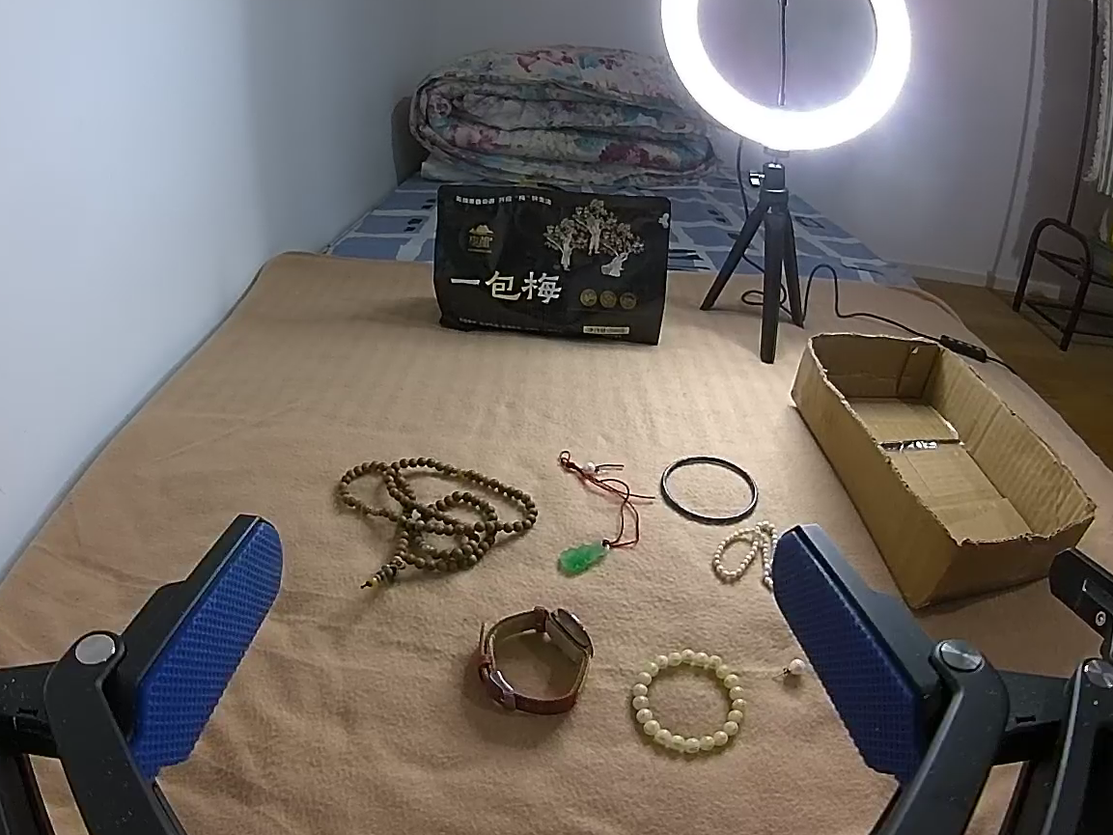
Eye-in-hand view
Prompt: If a curtain were drawn across the photo starting from the right edge, would the empty cardboard box located at <855, 489> be hidden before the centre is?
Response: Yes

Prompt: Would shoving the empty cardboard box located at <855, 489> leftward bring it closer to the middle of the picture?
Response: Yes

